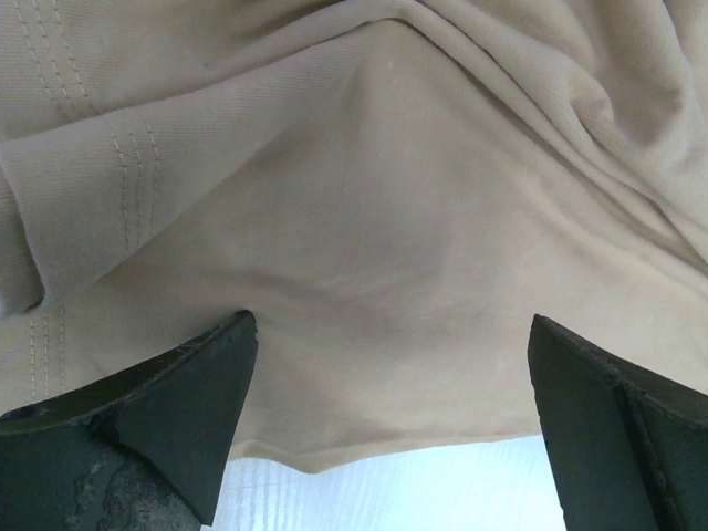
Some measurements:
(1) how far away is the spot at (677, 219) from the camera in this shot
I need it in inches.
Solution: 7.4 in
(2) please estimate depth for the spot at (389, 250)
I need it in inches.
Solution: 6.6 in
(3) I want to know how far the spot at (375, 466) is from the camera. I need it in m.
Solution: 0.197 m
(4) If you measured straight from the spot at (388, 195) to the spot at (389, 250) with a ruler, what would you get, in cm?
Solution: 2.0 cm
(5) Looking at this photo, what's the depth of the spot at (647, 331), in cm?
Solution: 23.6 cm
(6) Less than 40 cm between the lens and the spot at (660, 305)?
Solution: yes
